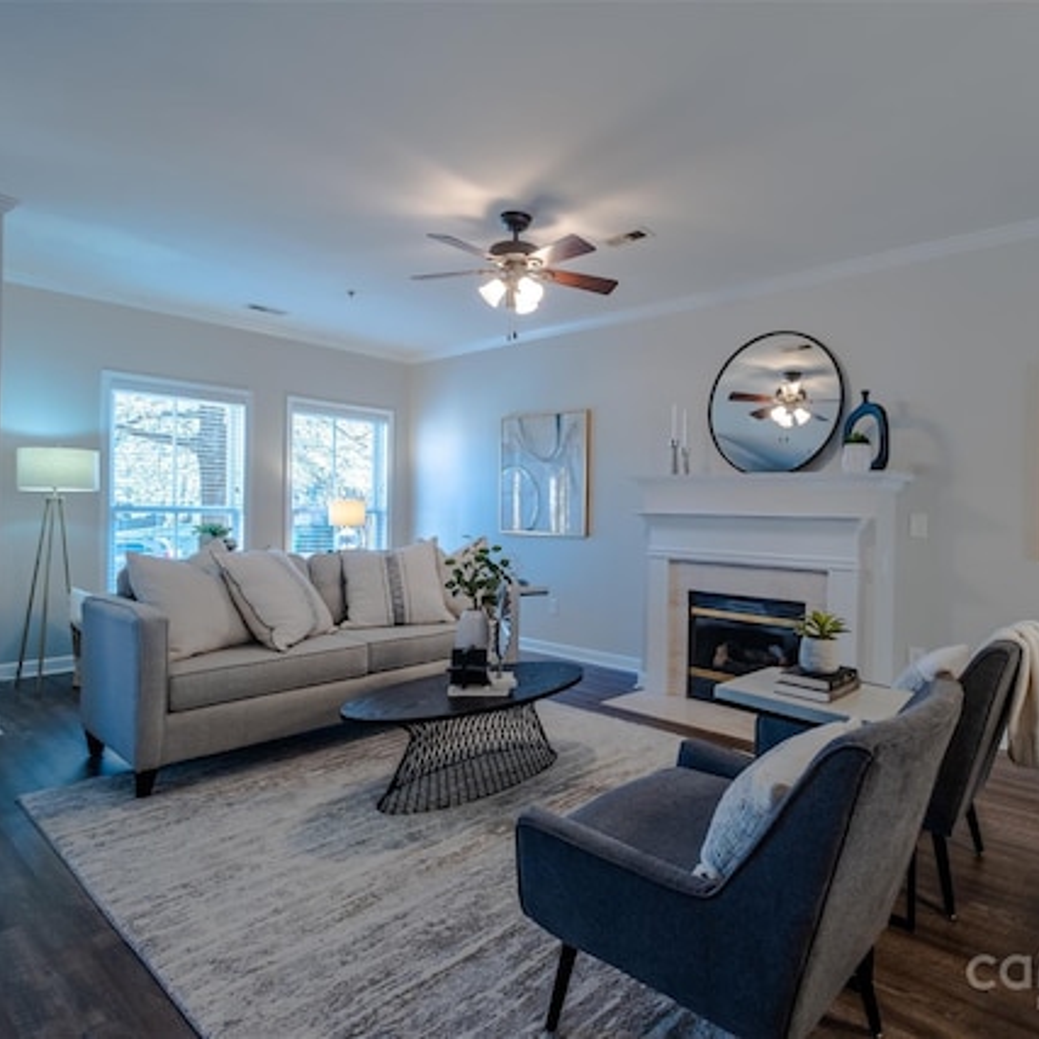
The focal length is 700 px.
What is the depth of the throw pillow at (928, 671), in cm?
196.8
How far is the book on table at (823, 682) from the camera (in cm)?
245.1
